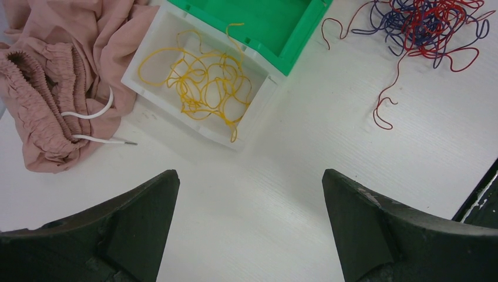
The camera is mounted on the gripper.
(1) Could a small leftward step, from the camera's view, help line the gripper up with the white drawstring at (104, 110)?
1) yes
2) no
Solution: 1
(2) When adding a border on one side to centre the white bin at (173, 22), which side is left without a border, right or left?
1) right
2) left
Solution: 1
